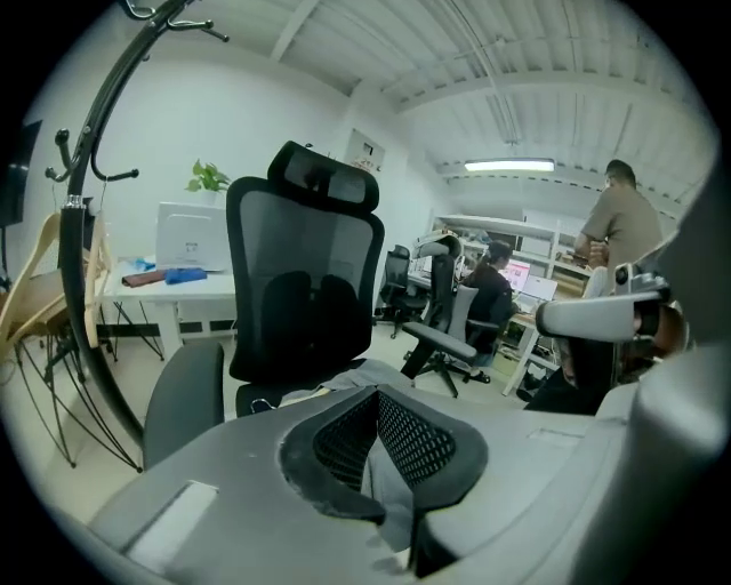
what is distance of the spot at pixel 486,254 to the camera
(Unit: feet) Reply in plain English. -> Somewhere near 4.1 ft.
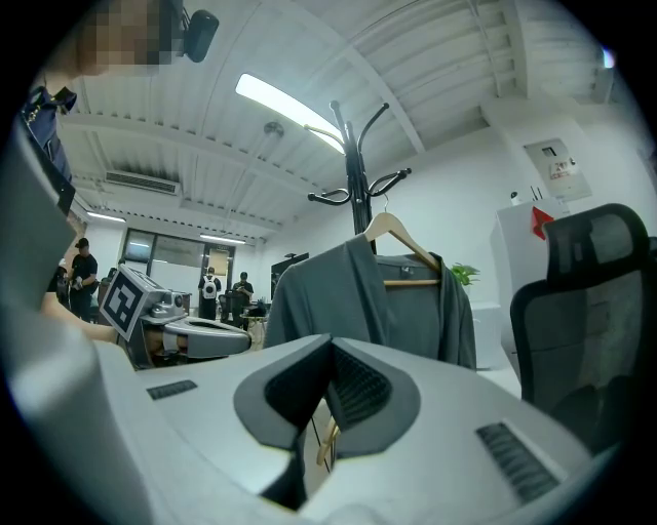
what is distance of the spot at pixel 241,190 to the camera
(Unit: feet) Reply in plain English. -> Somewhere near 8.0 ft.
